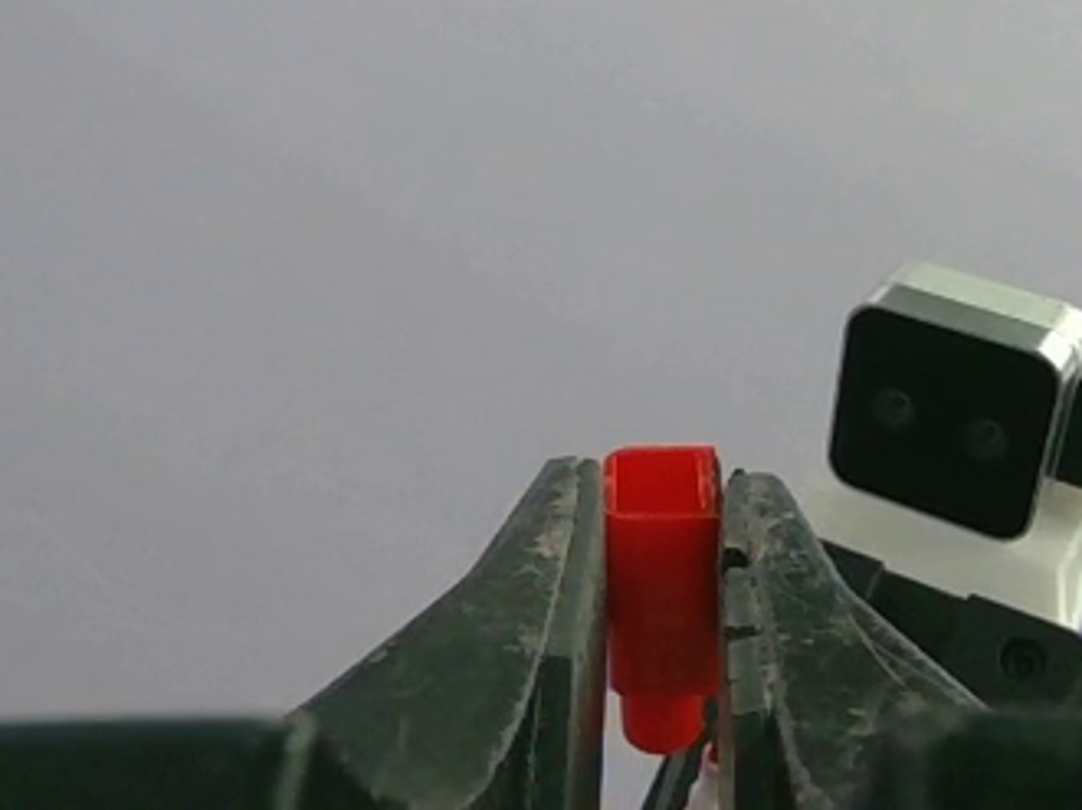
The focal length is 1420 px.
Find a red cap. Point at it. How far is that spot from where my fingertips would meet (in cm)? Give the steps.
Where the fingertips would meet: pixel (654, 504), depth: about 14.9 cm
Red cap: pixel (663, 523), depth: about 13.6 cm
Forward = object depth - fingertip depth = 13.6 - 14.9 = -1.3 cm
Right of the fingertips: about 0.1 cm
Down from the fingertips: about 0.0 cm
Distance = sqrt(forward^2 + right^2 + down^2) = sqrt((-1.3)^2 + 0.1^2 + 0.0^2) = 1.3 cm
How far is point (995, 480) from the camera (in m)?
0.258
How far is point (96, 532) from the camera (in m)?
0.725
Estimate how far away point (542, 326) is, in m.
0.733
